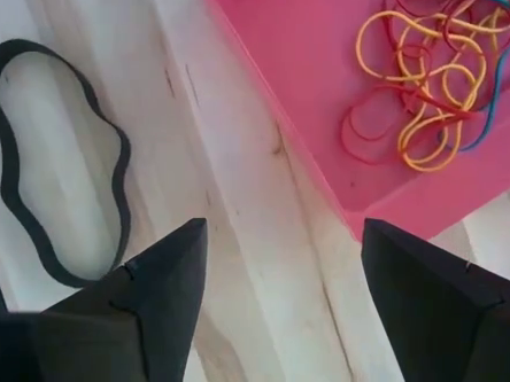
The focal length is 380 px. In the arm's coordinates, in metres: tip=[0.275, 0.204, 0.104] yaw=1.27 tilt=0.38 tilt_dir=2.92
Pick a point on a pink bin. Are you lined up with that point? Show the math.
Pink bin: at (293, 13)
Going straight down, the gripper lands at: (280, 208)
Gap right in the image ≈ 0.007 m
Gap up in the image ≈ 0.118 m
Image right, in the arm's axes = (cos(yaw), sin(yaw)) = (cos(1.27), sin(1.27)) = (0.296, 0.955)
Image up, in the arm's axes = (-sin(yaw), cos(yaw)) = (-0.955, 0.296)
Move = gap right × image right + gap up × image up = 0.007 × (0.296, 0.955) + 0.118 × (-0.955, 0.296) = (-0.111, 0.042) m
New position = tip + move = (0.275, 0.204) + (-0.111, 0.042) = (0.164, 0.246) m
Length of the move = √((-0.111)² + 0.042²) = 0.119 m
Lined up (within 0.02 m)? 0.119 ≥ 0.02, so no
